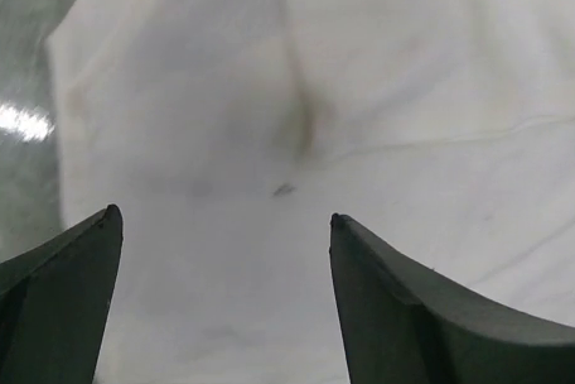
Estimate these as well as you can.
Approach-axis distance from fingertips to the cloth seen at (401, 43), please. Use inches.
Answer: Around 4.7in to go.
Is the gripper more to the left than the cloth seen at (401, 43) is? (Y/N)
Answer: Y
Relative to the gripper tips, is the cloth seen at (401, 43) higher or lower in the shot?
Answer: The cloth seen at (401, 43) is higher in the shot.
